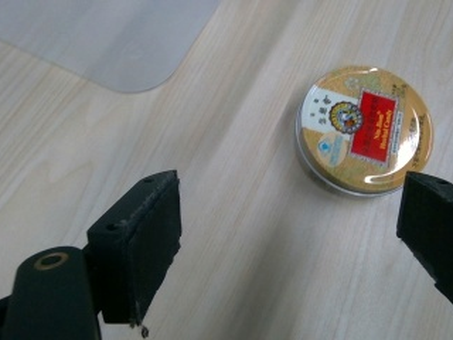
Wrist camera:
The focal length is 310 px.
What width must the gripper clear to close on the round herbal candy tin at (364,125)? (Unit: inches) 2.7 in
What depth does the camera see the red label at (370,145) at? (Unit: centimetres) 15.4 cm
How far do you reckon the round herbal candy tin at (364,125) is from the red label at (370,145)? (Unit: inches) 0.4 in
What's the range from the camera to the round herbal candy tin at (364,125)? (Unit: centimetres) 15.6 cm
